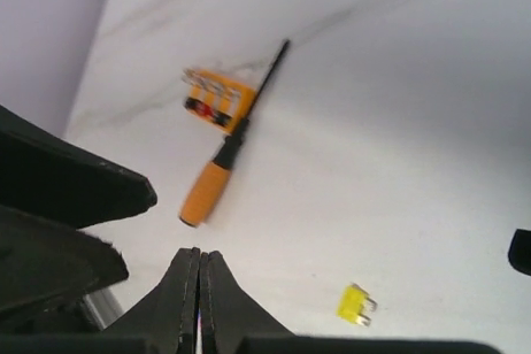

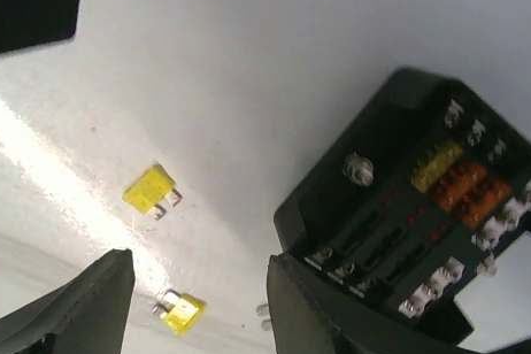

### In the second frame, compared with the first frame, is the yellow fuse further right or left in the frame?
left

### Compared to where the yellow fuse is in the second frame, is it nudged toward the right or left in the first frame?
right

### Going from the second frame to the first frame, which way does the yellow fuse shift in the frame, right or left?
right

